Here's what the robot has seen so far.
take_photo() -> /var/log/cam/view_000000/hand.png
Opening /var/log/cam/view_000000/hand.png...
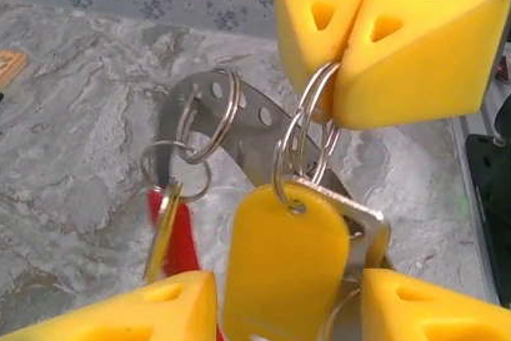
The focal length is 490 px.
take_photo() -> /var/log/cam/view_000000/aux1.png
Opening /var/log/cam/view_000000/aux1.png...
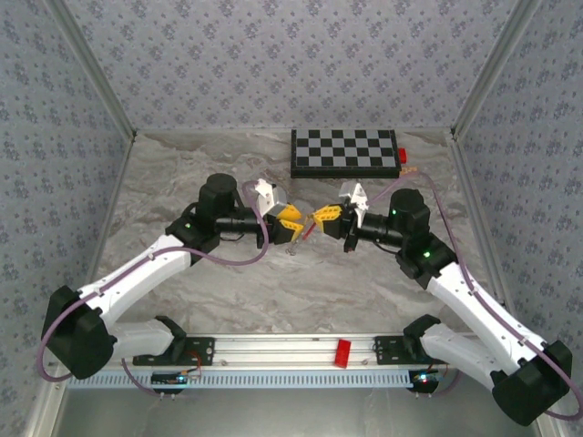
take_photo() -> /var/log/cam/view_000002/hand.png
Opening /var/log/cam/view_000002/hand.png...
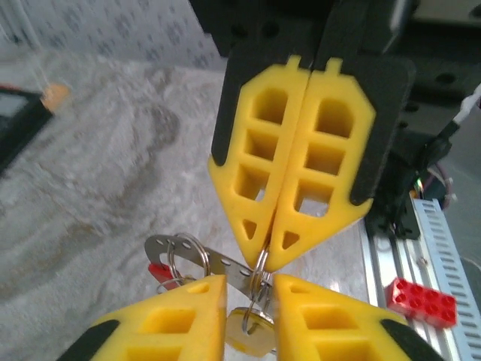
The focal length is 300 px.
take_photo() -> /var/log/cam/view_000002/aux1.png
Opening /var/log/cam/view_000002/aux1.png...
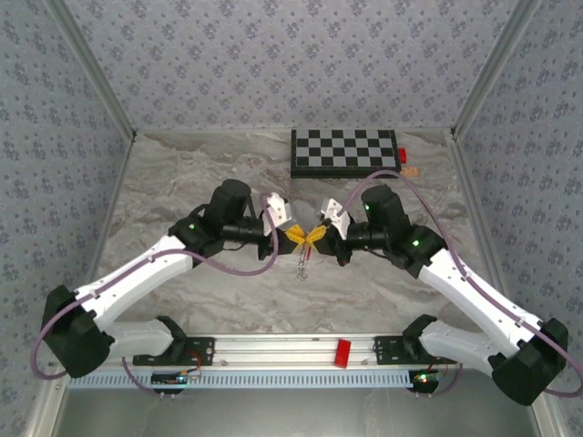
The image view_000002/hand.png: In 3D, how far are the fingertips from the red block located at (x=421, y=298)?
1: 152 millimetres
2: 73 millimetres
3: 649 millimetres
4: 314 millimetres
4
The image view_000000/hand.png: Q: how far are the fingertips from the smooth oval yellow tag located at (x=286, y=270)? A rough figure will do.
5 millimetres.
